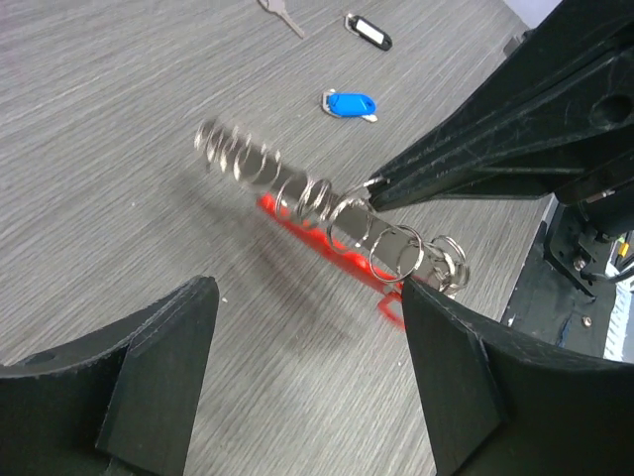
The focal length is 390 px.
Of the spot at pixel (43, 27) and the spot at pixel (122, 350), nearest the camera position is the spot at pixel (122, 350).
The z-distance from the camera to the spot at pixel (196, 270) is 9.0 inches.
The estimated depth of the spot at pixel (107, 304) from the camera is 7.9 inches.
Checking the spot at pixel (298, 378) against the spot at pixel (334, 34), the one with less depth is the spot at pixel (298, 378).
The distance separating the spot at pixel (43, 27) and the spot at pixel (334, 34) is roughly 9.1 inches.
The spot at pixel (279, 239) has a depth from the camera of 10.1 inches.
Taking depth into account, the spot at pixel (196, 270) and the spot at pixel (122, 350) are 5.9 inches apart.
